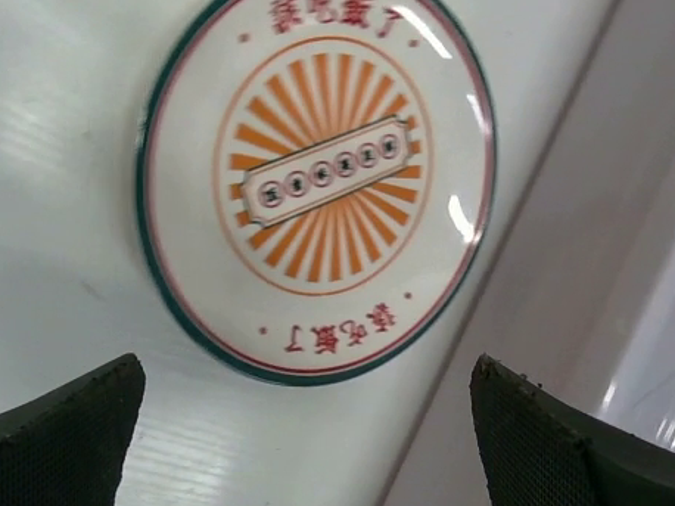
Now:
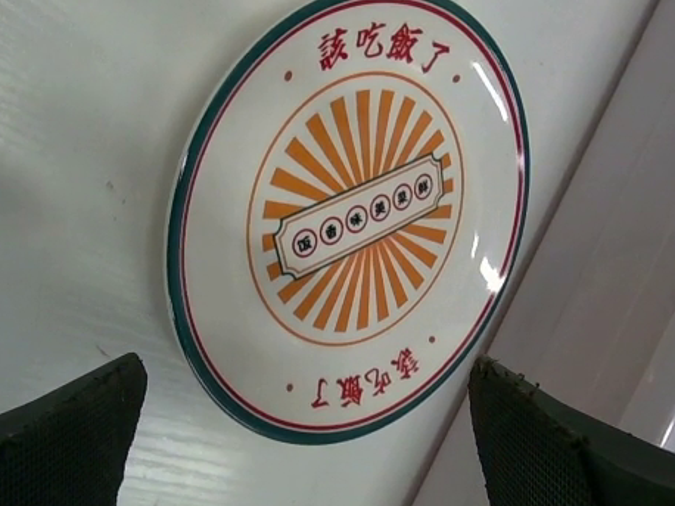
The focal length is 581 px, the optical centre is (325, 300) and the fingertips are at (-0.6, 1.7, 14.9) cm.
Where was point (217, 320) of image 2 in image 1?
[189, 263]
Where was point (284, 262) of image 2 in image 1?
[251, 211]
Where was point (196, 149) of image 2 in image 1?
[156, 102]
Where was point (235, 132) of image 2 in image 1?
[194, 90]
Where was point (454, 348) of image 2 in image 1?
[430, 305]
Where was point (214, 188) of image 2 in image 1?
[178, 140]
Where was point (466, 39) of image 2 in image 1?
[418, 5]
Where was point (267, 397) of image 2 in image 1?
[241, 338]
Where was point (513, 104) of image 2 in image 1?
[473, 67]
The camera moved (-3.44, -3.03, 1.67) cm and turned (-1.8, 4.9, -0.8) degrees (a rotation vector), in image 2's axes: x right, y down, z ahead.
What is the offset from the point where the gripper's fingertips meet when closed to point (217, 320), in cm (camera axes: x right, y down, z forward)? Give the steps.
Same point in image 1: (189, 263)
Lens distortion: small
Without the rotation = (189, 263) rotated by (1.8, -4.9, 0.8) degrees = (136, 241)
Shift in x = 136 - 217 = -81 px
Pixels from centre = 136 - 325 = -189 px
Depth = (focal length * move right - pixels from centre * move ahead) / shift = (581 * (-3.44) - (-189) * 1.67) / (-81) = (-1998.64 - (-315.63)) / (-81) = -1683.01 / (-81) = 20.8 cm
Right of the camera = (x - centre x) * depth / focal length = (217 - 325) * 20.8 / 581 = -3.9 cm
Down from the camera = (y - centre y) * depth / focal length = (320 - 300) * 20.8 / 581 = 0.7 cm
Offset = (right, down, depth) - fingertips = (-3.9, 0.7, 20.8) - (-0.6, 1.7, 14.9) = (-3.3, -1.0, 5.9) cm
Between the fingers? no
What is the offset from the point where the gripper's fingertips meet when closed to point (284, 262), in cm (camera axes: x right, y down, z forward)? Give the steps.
Same point in image 1: (251, 211)
Lens distortion: small
Without the rotation = (251, 211) rotated by (1.8, -4.9, 0.8) degrees = (201, 189)
Shift in x = 201 - 284 = -83 px
Pixels from centre = 201 - 325 = -124 px
Depth = (focal length * move right - pixels from centre * move ahead) / shift = (581 * (-3.44) - (-124) * 1.67) / (-83) = (-1998.64 - (-207.08)) / (-83) = -1791.56 / (-83) = 21.6 cm
Right of the camera = (x - centre x) * depth / focal length = (284 - 325) * 21.6 / 581 = -1.5 cm
Down from the camera = (y - centre y) * depth / focal length = (262 - 300) * 21.6 / 581 = -1.4 cm
Offset = (right, down, depth) - fingertips = (-1.5, -1.4, 21.6) - (-0.6, 1.7, 14.9) = (-0.9, -3.1, 6.7) cm
Between the fingers? no
